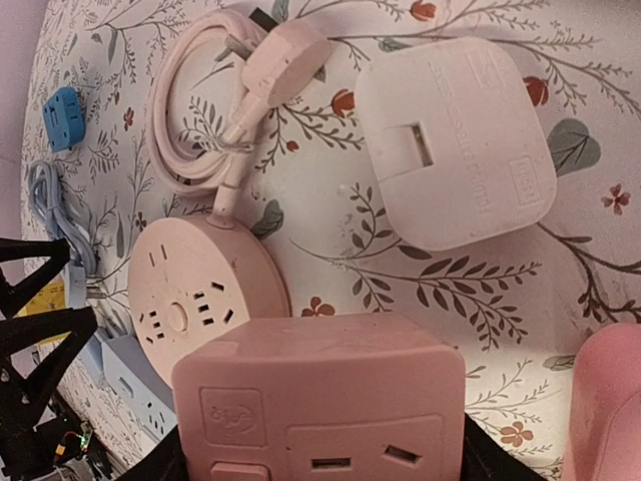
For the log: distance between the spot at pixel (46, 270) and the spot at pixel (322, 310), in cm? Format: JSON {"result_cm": 20.5}
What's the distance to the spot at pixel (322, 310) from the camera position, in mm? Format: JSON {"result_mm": 152}
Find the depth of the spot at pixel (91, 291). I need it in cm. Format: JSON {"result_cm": 27.0}
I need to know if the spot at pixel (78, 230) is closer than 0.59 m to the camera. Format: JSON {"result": true}
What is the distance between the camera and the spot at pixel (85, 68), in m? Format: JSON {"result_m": 0.256}
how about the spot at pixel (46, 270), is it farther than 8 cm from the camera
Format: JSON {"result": true}
